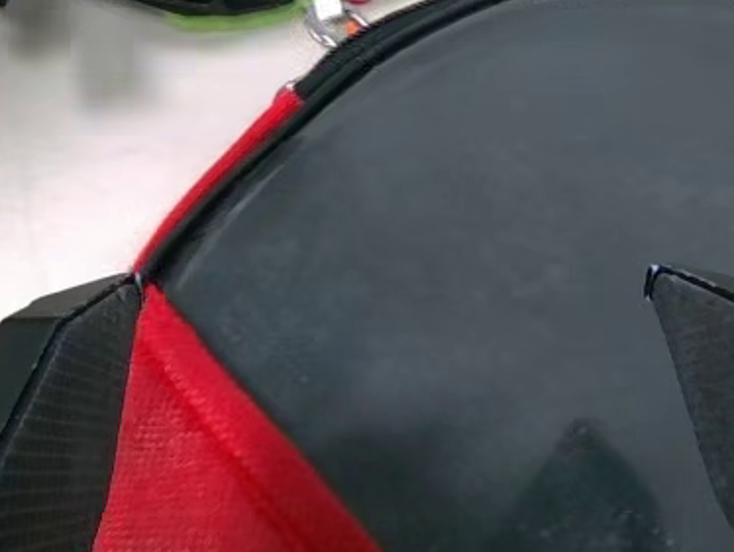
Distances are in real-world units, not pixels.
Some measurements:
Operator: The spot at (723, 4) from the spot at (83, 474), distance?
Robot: 17.7 centimeters
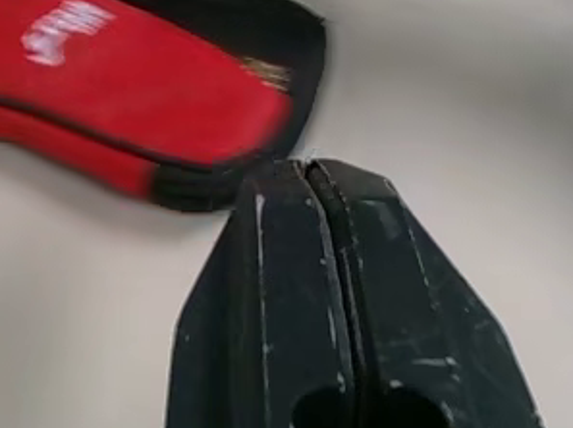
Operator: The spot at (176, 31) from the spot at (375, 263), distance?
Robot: 20.9 centimeters
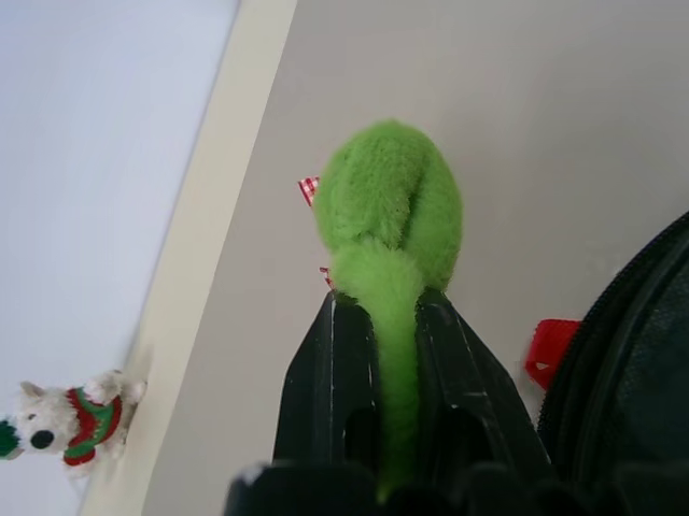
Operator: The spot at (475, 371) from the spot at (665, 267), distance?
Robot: 7.0 centimeters
